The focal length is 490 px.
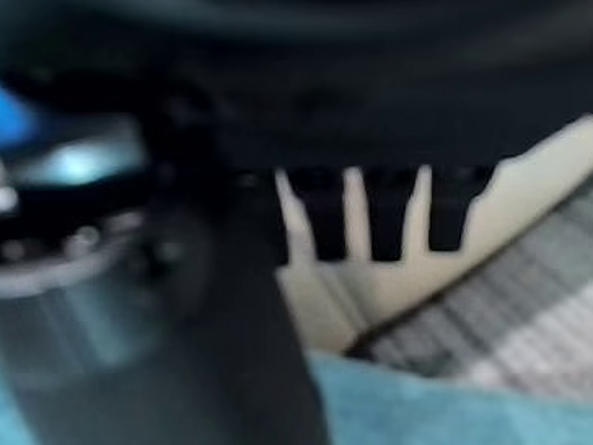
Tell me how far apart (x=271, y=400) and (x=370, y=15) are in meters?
0.05

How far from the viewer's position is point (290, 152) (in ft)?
0.21

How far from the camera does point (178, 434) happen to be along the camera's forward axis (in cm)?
6.1

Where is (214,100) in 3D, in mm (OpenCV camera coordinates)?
(-8, -13, 56)

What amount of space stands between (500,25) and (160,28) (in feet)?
0.10

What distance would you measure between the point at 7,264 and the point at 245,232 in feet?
0.09

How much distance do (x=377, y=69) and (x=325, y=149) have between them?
0.01 meters

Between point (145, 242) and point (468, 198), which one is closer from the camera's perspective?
point (145, 242)

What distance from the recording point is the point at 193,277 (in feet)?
0.20

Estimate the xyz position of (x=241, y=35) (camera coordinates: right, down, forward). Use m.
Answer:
(-0.005, -0.017, 0.048)

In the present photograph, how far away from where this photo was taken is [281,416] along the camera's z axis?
0.07m

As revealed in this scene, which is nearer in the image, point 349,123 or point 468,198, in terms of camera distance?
point 349,123

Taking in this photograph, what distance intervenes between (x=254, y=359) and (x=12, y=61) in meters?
0.04

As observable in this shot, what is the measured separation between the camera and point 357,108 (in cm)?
5.6

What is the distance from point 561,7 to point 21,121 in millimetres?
56

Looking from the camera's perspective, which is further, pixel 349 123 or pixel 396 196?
pixel 396 196

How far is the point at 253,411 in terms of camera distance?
0.07 m

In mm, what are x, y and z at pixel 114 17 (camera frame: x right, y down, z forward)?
(-16, -18, 49)

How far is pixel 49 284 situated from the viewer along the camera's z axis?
0.181ft

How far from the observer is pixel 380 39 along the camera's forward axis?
0.156 ft

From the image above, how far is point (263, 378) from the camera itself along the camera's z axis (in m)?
0.07
